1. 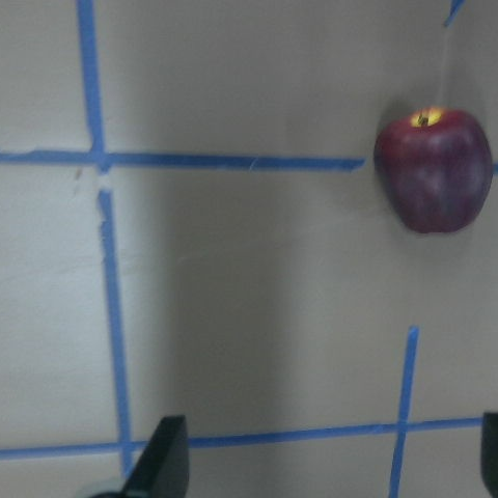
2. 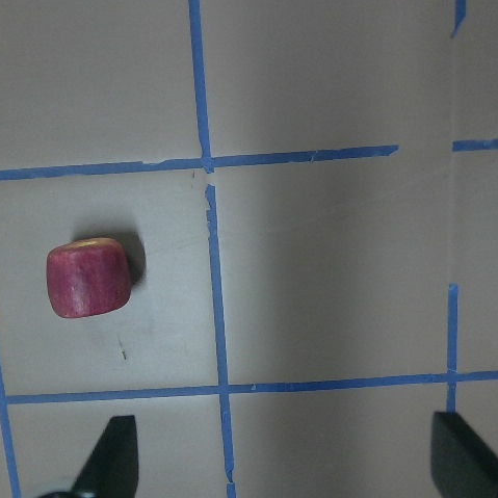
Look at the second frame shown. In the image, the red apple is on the left.
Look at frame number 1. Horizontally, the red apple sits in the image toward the right.
